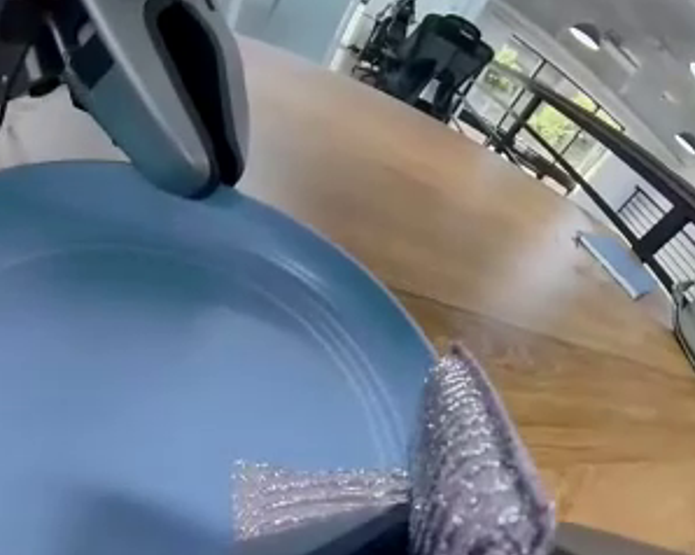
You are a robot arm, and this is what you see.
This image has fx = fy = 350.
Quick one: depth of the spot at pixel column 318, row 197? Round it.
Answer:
Maybe 10 in.
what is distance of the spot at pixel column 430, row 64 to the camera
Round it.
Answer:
82 in from the camera.
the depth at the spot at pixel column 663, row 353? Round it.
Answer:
Approximately 13 in.
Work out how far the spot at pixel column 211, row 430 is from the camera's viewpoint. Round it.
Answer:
Maybe 5 in.
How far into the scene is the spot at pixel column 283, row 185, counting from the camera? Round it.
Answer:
I'd estimate 10 in.
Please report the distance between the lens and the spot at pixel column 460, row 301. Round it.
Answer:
Maybe 9 in.
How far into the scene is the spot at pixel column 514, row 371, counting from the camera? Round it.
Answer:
8 in.
